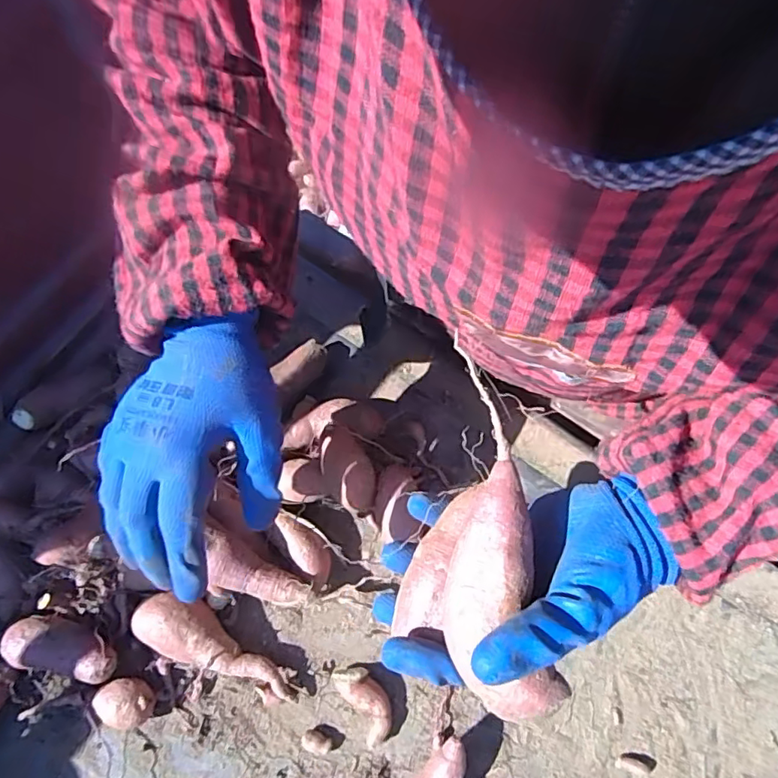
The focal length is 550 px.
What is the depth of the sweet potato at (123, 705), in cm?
42.7
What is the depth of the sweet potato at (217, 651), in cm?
42.9
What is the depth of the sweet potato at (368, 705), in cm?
41.9
